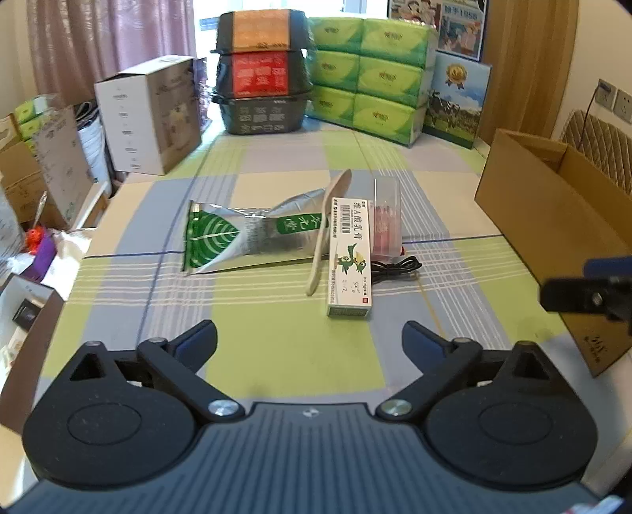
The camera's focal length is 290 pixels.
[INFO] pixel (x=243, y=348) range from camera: 0.240 metres
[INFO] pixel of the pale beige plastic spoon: (x=320, y=235)
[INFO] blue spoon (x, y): No blue spoon in this image
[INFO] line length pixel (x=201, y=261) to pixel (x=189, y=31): 1.313 metres
